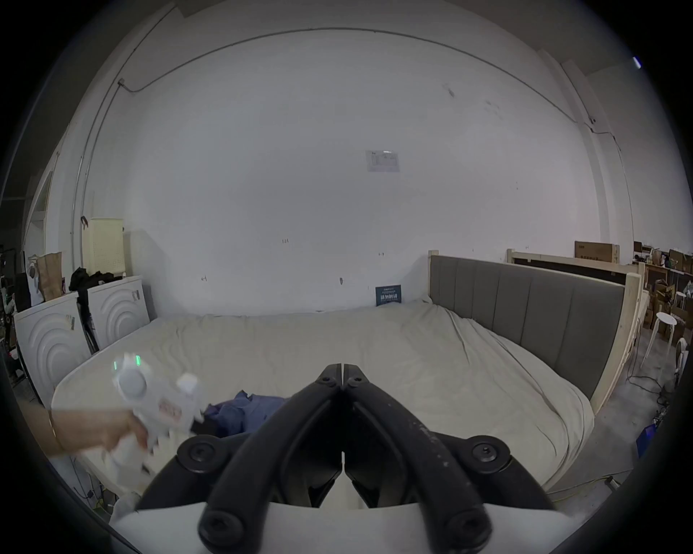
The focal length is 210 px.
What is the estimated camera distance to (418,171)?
124.5cm

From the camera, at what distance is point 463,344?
0.638 metres

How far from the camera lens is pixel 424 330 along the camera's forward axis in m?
0.829

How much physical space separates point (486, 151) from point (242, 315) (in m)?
2.315

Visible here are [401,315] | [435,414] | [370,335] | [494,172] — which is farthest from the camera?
[494,172]

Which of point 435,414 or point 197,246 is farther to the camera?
point 197,246

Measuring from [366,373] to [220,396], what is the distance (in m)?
0.445

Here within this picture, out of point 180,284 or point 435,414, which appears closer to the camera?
point 435,414

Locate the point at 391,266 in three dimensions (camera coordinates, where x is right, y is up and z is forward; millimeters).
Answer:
(296, 74, 1323)

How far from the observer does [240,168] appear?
114.3cm

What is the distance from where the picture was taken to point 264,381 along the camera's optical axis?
550 millimetres

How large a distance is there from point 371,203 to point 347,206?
0.523 ft

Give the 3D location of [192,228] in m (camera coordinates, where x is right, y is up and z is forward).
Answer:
(-1.104, 0.354, 1.168)

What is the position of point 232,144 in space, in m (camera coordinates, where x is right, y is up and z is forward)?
(-0.807, 0.941, 1.104)

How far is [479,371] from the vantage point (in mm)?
488

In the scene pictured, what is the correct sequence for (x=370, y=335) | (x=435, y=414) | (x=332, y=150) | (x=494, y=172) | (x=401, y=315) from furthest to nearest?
(x=494, y=172) > (x=332, y=150) > (x=401, y=315) > (x=370, y=335) > (x=435, y=414)

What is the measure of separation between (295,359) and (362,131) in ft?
4.635

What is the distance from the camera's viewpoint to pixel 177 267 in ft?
3.924

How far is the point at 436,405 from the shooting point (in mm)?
409

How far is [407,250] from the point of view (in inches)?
51.89

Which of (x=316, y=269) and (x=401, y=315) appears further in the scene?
(x=316, y=269)

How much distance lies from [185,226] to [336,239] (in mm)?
1126

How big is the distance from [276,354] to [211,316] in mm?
787
